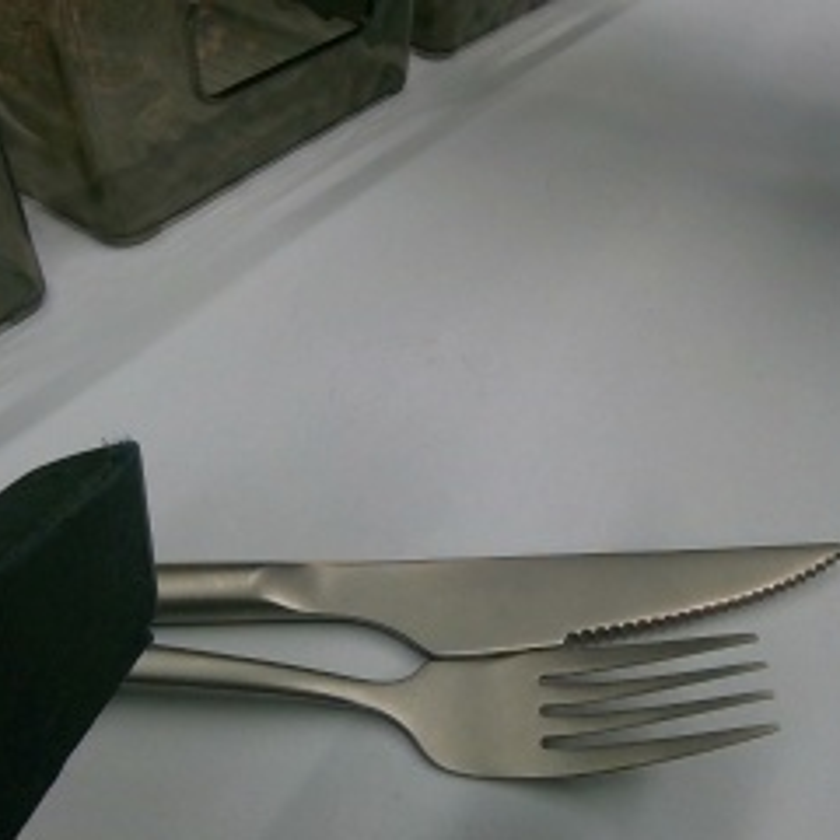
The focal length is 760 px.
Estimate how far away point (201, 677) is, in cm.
13.7
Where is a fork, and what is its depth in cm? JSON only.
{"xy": [509, 715], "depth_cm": 14.1}
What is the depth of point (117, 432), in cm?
17.6
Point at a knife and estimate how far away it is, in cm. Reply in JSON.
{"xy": [470, 603], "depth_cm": 15.6}
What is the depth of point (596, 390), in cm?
20.5
